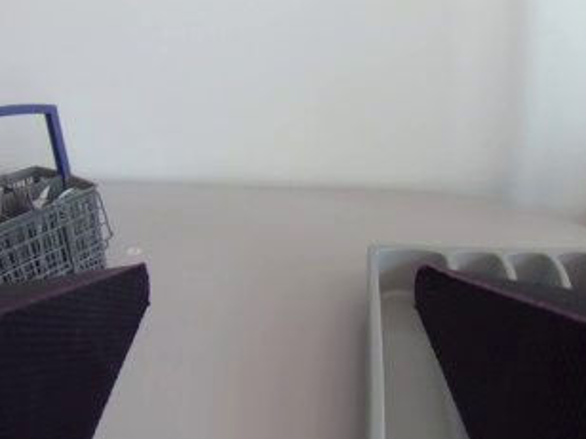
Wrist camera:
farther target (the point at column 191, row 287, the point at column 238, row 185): The point at column 238, row 185.
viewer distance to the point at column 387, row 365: 371mm.
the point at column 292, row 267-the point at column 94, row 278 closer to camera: The point at column 94, row 278.
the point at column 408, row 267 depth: 459mm.
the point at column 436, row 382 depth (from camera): 347mm.
